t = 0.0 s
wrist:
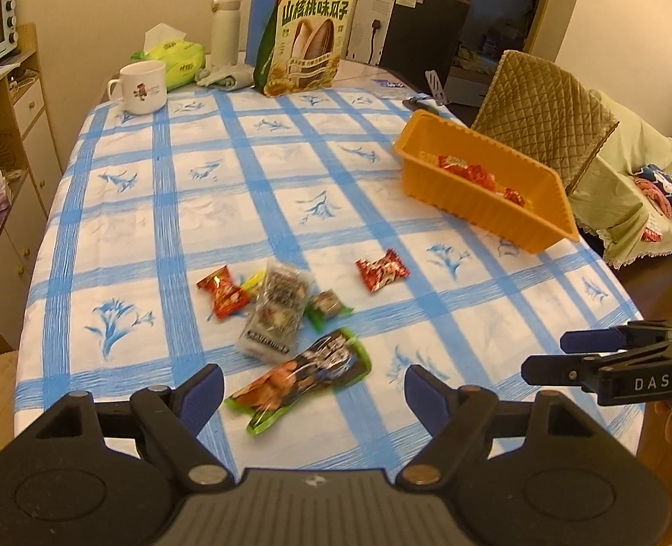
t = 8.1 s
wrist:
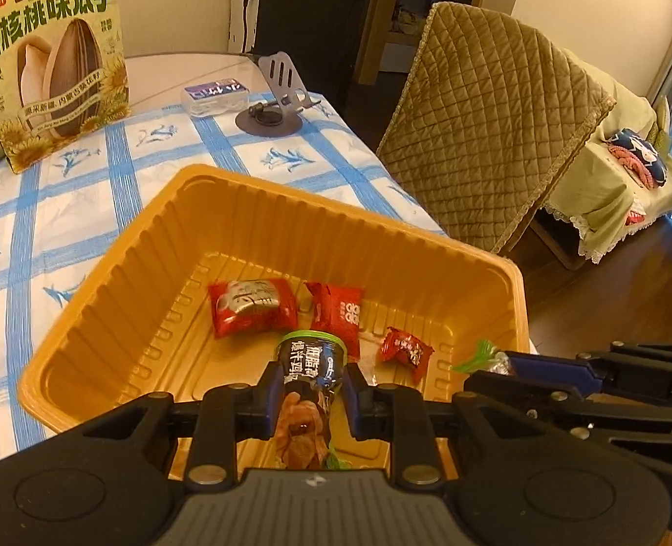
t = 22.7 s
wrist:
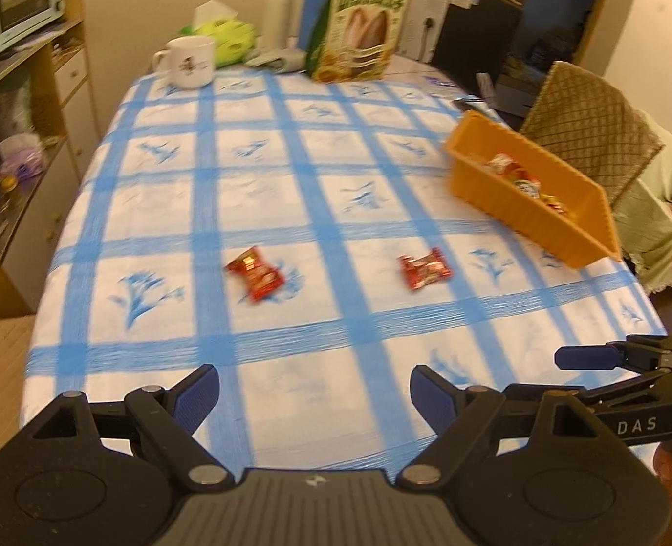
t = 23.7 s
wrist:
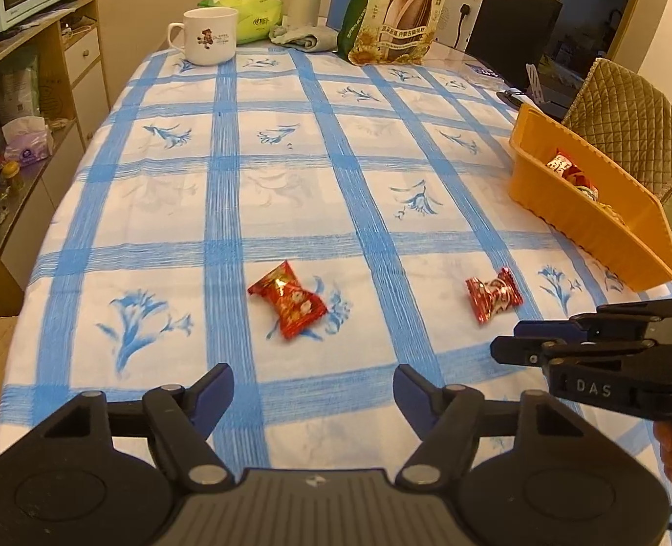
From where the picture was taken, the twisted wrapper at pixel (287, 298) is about 221 millimetres away.
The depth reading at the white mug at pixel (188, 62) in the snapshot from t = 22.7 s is 488 millimetres.
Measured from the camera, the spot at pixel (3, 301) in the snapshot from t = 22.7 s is 621 millimetres away.
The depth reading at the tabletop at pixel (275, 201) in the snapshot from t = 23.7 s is 296 millimetres.
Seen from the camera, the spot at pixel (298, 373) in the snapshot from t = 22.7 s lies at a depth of 260 millimetres.
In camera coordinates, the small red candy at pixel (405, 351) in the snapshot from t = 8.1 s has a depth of 244 millimetres.
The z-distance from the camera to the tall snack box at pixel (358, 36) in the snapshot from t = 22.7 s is 581 millimetres.
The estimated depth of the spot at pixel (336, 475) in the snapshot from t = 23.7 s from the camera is 60 millimetres.
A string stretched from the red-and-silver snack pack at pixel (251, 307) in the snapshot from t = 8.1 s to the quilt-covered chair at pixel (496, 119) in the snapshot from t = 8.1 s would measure 638 millimetres.
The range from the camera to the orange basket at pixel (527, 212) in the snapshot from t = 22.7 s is 402 millimetres.
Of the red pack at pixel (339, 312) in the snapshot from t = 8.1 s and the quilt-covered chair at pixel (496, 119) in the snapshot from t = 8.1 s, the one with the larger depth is the quilt-covered chair.
